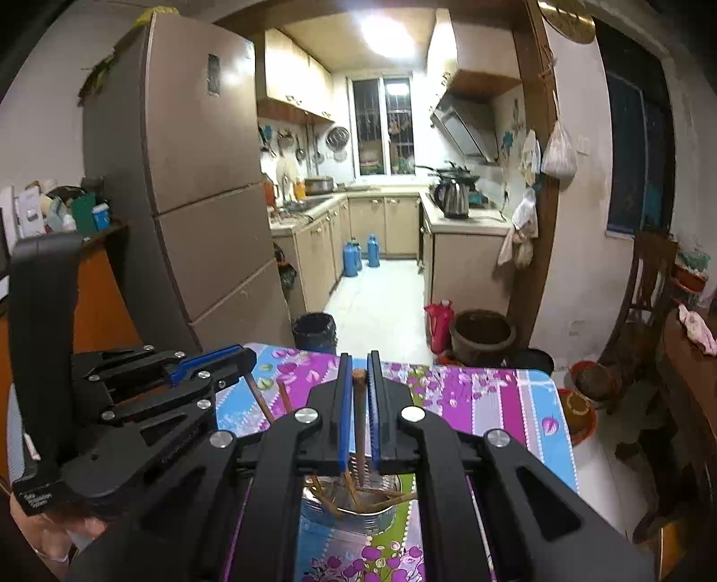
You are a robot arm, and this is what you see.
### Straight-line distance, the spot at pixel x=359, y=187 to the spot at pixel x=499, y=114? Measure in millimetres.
I'd say 1832 millimetres.

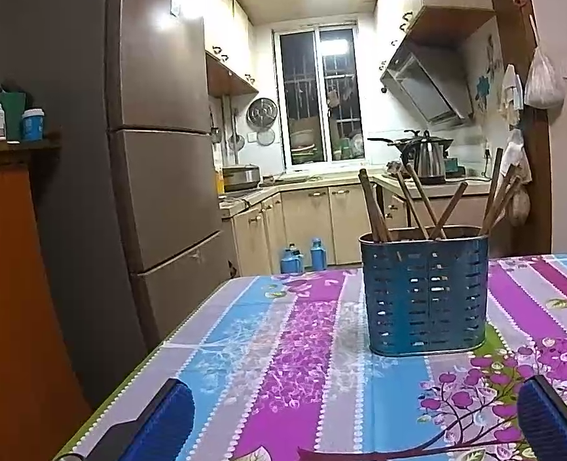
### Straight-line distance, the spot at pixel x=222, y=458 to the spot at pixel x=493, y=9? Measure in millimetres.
I'd say 2052 millimetres.

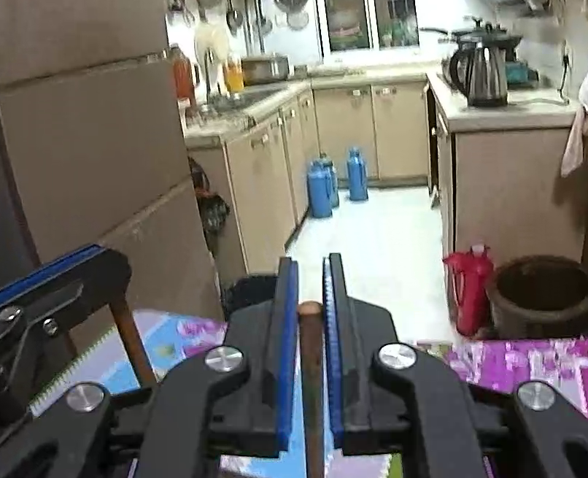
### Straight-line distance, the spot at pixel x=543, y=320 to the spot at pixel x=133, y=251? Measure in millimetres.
I'd say 1124 millimetres.

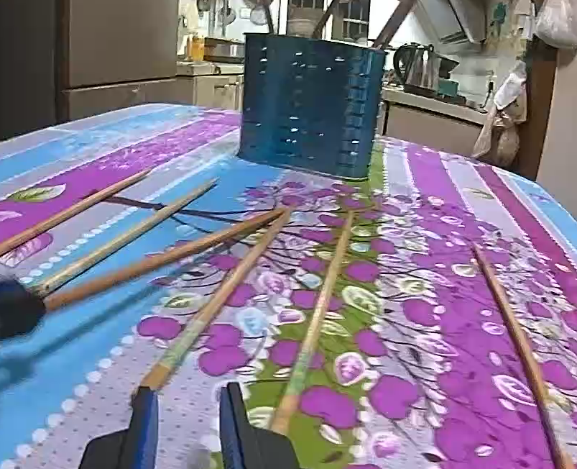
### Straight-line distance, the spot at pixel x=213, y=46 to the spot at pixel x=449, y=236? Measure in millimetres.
I'd say 3139 millimetres.

